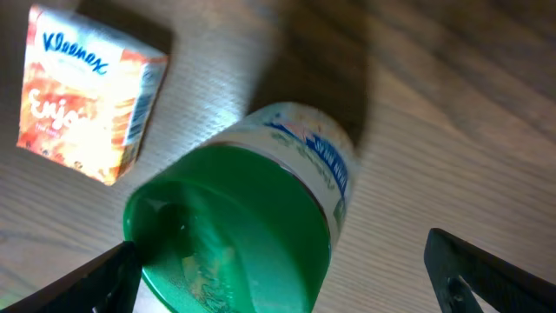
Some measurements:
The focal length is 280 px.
In this photo, the way the barcode must go, left or right, to reach the green-lidded container seen at (234,218) is right.
Looking at the image, the green-lidded container seen at (234,218) is positioned relative to the barcode in this vertical direction: down.
the green-lidded container seen at (234,218) is the destination; in depth from the camera, the barcode goes closer
